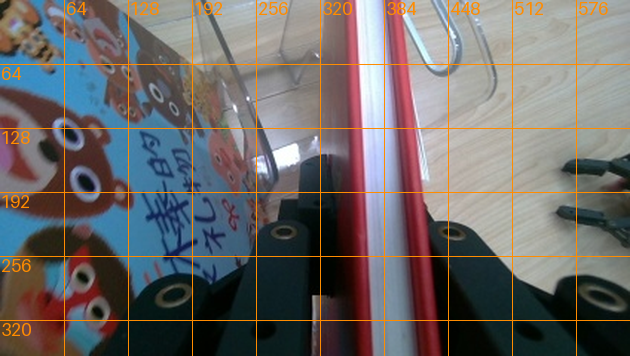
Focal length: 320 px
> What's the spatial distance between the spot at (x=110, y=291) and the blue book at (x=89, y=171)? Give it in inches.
1.7
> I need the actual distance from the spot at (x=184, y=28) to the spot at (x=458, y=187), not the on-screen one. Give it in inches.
13.2
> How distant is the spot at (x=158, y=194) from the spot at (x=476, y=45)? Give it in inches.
8.7
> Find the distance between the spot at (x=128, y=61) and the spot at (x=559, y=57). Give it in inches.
20.5
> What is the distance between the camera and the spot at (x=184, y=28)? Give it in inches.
12.6
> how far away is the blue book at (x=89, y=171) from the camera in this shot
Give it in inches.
4.5
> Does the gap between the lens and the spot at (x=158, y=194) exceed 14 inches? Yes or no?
No
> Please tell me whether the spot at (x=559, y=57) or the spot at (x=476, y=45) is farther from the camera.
spot at (x=559, y=57)
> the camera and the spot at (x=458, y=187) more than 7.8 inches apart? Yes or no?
Yes
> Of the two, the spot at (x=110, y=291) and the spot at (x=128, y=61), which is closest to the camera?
spot at (x=110, y=291)
